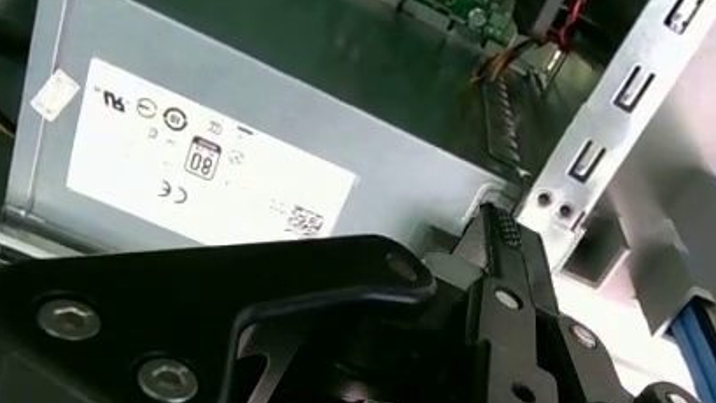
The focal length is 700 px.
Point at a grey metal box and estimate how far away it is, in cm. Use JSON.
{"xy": [254, 100], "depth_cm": 19.2}
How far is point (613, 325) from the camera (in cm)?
42.0
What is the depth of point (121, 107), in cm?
19.4
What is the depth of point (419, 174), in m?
0.203
